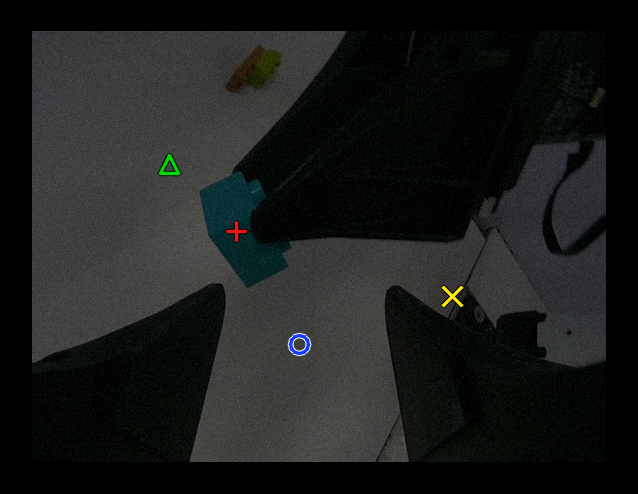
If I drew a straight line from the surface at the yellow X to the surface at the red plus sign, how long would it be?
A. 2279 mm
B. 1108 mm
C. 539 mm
C

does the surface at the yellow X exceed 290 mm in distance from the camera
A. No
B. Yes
B

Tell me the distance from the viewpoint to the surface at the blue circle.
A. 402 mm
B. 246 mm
A

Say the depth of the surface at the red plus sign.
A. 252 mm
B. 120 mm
B

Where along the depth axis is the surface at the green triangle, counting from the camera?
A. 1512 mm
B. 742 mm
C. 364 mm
C

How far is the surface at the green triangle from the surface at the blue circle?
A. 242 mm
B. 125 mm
A

